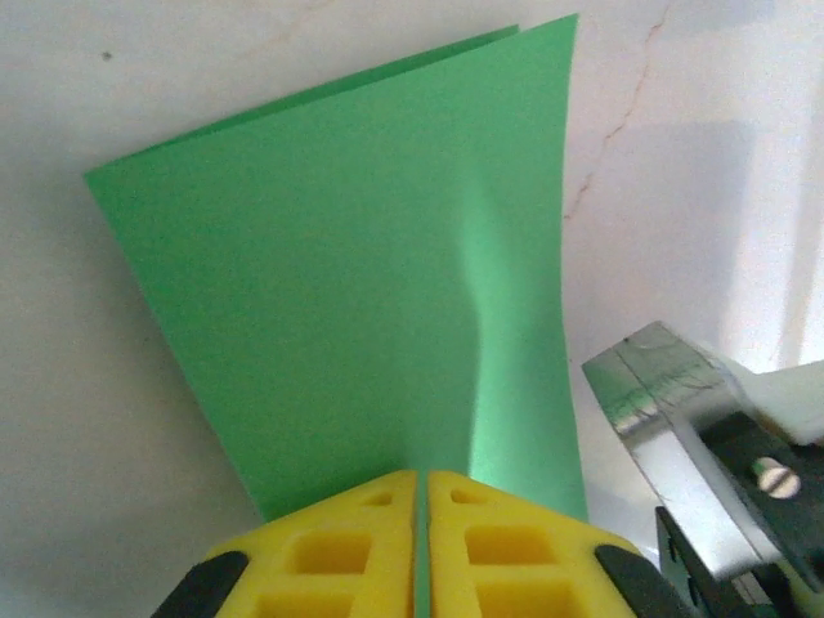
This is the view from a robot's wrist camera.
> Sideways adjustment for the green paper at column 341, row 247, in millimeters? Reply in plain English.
The sideways correction needed to align the end effector with the green paper at column 341, row 247 is 12 millimeters to the left.
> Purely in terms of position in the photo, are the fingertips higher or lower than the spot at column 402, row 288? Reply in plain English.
In the photo, the fingertips appear lower than the spot at column 402, row 288.
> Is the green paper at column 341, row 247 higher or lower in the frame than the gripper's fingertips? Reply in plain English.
The green paper at column 341, row 247 is higher in the frame.
